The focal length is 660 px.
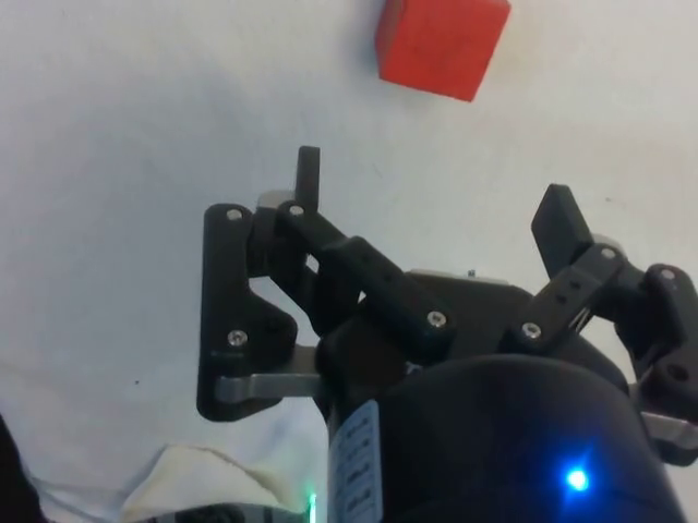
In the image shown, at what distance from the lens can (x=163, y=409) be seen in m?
0.573

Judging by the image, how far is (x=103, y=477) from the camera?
639mm

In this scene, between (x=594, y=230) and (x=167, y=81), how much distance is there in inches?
11.40

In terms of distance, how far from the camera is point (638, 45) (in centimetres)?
36.8

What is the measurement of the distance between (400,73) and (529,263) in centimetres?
19.7

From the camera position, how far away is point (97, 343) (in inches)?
20.44

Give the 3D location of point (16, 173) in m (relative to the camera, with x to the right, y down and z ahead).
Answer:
(-0.209, -0.062, 0.418)

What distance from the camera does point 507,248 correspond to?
18.13 inches

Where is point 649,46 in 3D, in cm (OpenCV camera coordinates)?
(16.4, -12.5, 36.9)

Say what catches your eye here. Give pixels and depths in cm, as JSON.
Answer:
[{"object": "cube", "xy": [442, 45], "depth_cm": 31.4}]

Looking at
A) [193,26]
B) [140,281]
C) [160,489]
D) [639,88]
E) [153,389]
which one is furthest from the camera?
[160,489]

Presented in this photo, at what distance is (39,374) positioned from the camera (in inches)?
21.31

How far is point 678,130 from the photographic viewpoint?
15.85 inches

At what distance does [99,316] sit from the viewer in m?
0.500

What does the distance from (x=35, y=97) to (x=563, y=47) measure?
0.300 m

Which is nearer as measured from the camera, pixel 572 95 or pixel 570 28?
pixel 570 28

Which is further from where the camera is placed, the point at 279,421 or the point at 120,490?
the point at 120,490
